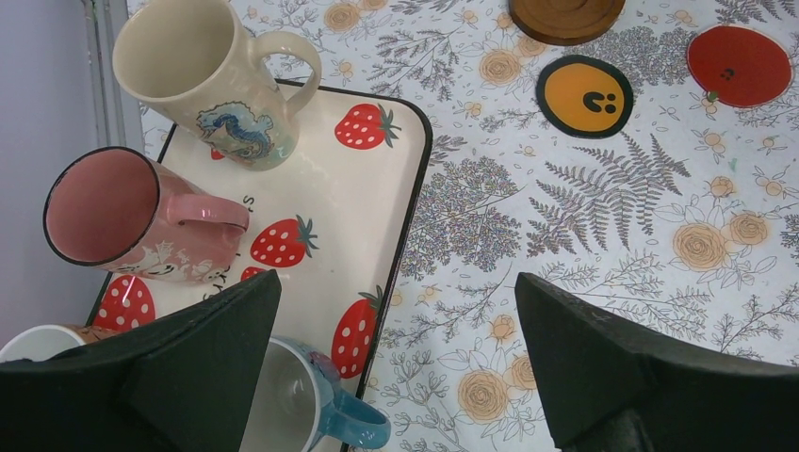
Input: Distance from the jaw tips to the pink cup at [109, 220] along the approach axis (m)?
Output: 0.125m
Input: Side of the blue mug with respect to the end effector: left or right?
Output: left
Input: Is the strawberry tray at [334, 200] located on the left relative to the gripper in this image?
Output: yes
